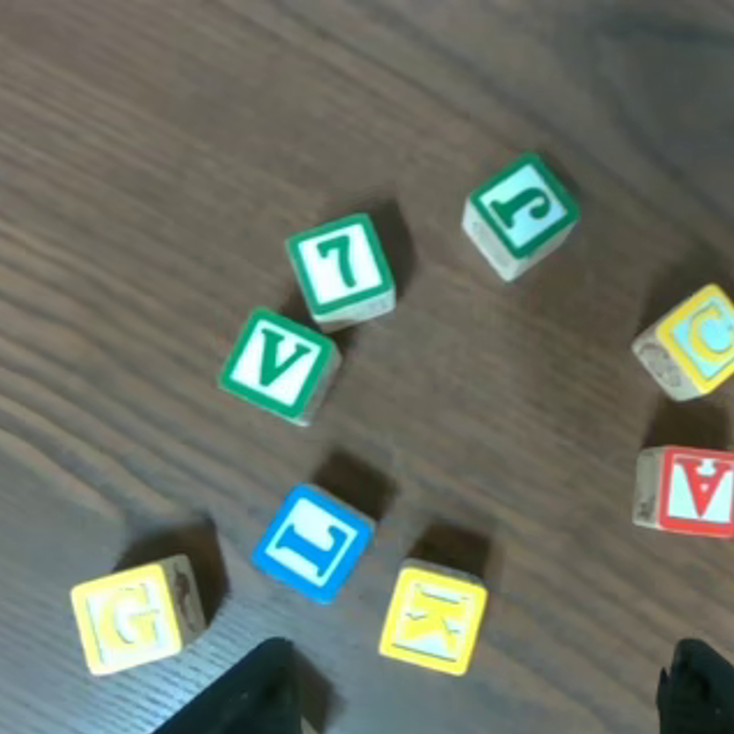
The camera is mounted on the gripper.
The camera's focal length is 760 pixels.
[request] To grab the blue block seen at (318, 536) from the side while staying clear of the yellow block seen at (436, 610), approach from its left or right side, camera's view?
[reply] Left
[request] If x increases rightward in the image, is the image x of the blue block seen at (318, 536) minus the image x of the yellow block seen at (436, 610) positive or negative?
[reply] Negative
